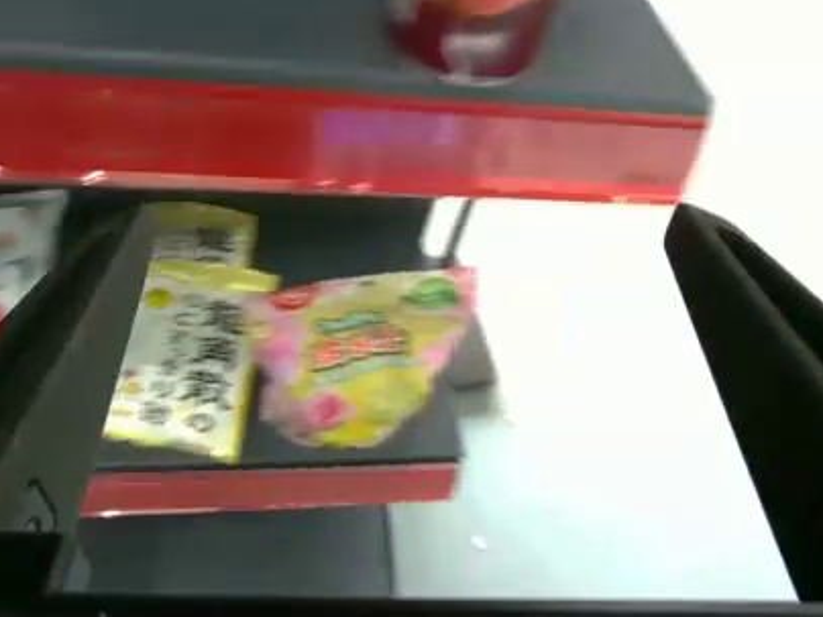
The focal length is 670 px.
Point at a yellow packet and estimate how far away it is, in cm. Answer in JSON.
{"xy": [182, 396], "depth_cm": 59.3}
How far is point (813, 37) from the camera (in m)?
2.210
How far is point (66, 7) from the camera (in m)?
0.259
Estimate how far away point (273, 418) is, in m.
0.592
